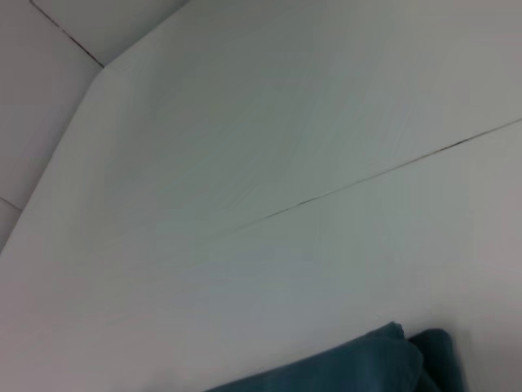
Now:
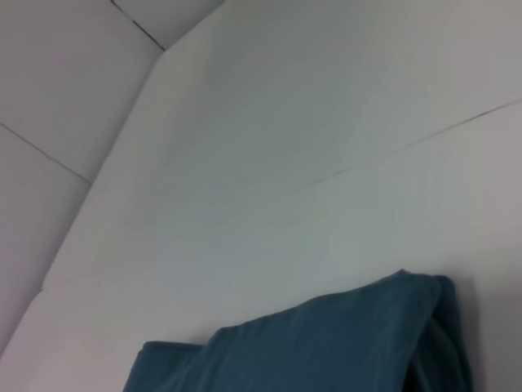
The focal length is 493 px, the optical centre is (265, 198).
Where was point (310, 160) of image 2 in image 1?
[271, 189]
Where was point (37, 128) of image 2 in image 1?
out of view
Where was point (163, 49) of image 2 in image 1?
[102, 65]
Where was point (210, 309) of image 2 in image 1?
[162, 361]
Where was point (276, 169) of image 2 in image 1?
[233, 198]
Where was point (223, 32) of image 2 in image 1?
[167, 48]
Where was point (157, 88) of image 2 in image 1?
[96, 107]
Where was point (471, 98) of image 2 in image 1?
[447, 124]
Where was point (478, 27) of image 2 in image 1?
[446, 49]
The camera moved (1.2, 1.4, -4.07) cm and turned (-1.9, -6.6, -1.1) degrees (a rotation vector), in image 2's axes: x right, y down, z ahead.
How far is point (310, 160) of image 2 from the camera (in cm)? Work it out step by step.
In image 1: (271, 189)
Lens distortion: small
Corrected for the turn = (271, 189) rotated by (1.9, 6.6, 1.1) degrees = (329, 173)
Disparity in x = 329 - 310 = 19 px
Pixels from centre = 329 - 265 = 64 px
Depth = (focal length * move right - pixels from centre * move ahead) / disparity = (493 * 1.2 - 64 * (-4.07)) / 19 = (591.6 - (-260.48)) / 19 = 852.08 / 19 = 44.8 cm
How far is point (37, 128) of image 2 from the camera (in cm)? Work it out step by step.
In image 1: out of view, so can't triangulate
Depth by eye ≈ 87.8 cm
